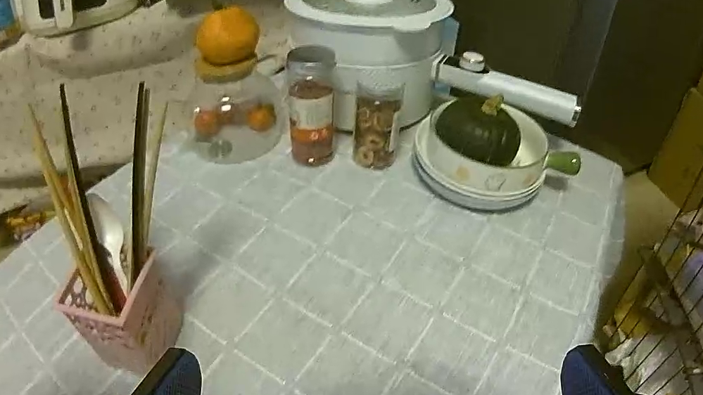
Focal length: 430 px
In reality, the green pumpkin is 10 centimeters wide.
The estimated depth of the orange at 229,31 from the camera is 45 centimeters.
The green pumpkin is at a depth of 47 centimeters.
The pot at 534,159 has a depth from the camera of 49 centimeters.
